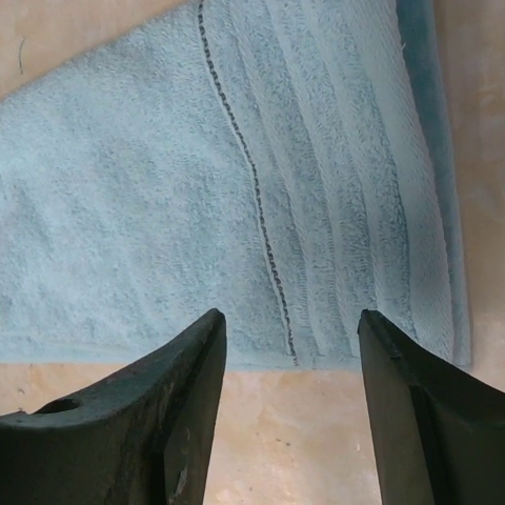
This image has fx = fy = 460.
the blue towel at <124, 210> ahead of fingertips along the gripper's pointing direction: 7.6 cm
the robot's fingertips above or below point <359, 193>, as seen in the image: below
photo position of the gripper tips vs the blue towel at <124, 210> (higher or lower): lower
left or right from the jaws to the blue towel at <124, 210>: left
